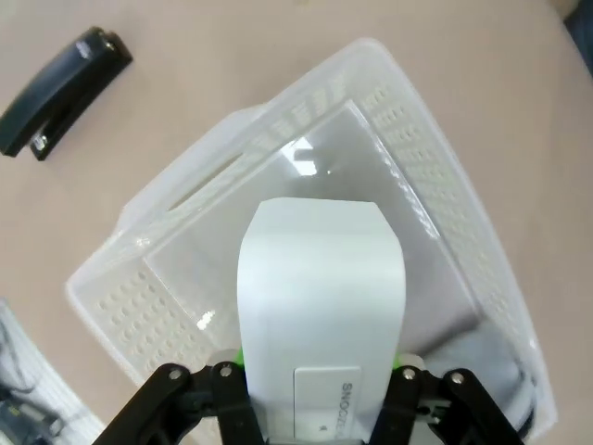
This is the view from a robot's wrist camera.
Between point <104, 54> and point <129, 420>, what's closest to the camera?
It looks like point <129, 420> is nearer.
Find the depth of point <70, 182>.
Roughly 23 centimetres.
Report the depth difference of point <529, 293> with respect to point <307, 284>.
Close to 14 centimetres.
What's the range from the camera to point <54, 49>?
Depth: 21 centimetres.
